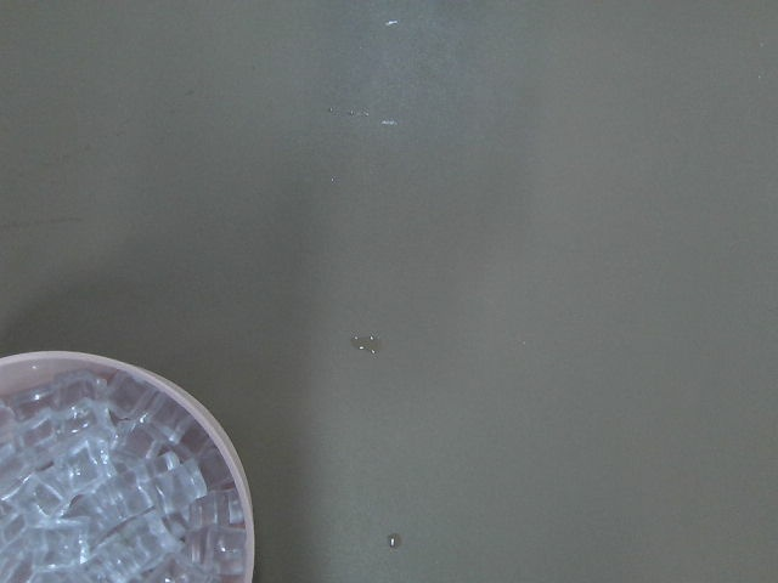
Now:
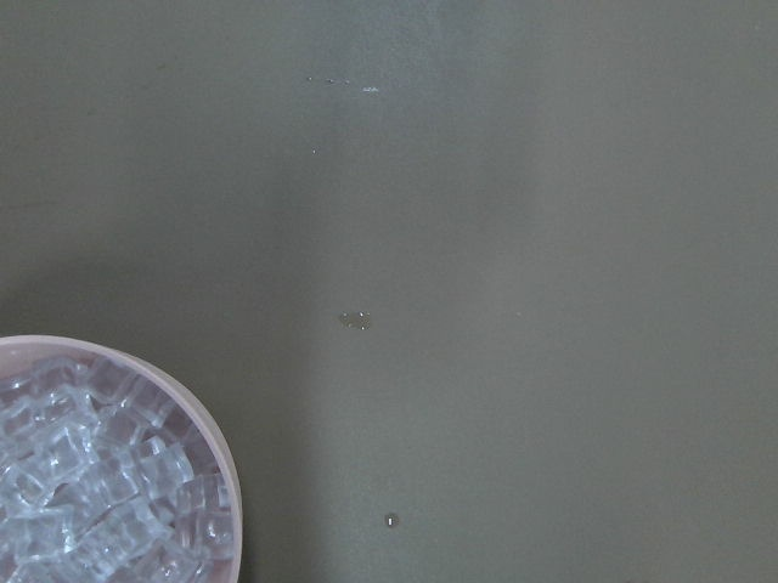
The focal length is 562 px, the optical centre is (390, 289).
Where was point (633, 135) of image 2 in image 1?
[639, 175]
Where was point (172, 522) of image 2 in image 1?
[183, 537]
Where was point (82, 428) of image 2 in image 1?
[100, 441]
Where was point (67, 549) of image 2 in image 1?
[82, 560]
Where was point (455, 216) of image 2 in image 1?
[466, 247]
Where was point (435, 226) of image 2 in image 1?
[447, 255]
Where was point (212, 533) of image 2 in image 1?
[222, 548]
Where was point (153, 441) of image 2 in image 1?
[168, 456]
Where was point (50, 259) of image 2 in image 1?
[72, 274]
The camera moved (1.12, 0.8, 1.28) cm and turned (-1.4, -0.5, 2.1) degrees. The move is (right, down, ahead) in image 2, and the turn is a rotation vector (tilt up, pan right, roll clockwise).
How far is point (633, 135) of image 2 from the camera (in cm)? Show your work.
In image 1: (639, 175)
Lens distortion: small
Corrected for the turn = (639, 175) rotated by (1.4, 0.5, -2.1) degrees = (642, 151)
Parallax in y = 151 - 135 = 16 px
Pixels from centre = 151 - 289 = -138 px
Depth = (focal length * move down - pixels from centre * move ahead) / parallax = (562 * 0.8 - (-138) * 1.28) / 16 = (449.6 - (-176.64)) / 16 = 626.24 / 16 = 39.1 cm
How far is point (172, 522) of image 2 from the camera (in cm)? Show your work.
In image 1: (183, 537)
Lens distortion: small
Corrected for the turn = (183, 537) rotated by (1.4, 0.5, -2.1) degrees = (200, 527)
Parallax in x = 200 - 172 = 28 px
Pixels from centre = 200 - 390 = -190 px
Depth = (focal length * move right - pixels from centre * move ahead) / parallax = (562 * 1.12 - (-190) * 1.28) / 28 = (629.44 - (-243.2)) / 28 = 872.64 / 28 = 31.2 cm
